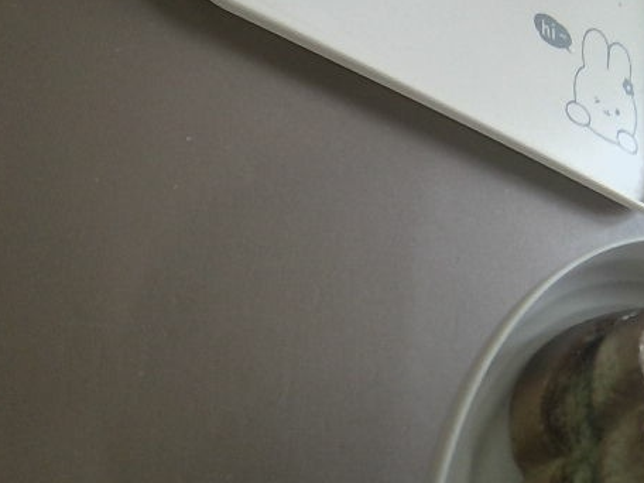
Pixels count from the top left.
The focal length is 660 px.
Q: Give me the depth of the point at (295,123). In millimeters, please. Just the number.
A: 256
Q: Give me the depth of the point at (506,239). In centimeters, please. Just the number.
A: 30.3
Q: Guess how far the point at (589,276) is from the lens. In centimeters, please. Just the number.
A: 20.2
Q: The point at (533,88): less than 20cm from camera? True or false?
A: false
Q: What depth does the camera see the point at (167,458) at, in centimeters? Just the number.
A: 21.6
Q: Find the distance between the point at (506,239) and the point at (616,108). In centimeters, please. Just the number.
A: 12.0
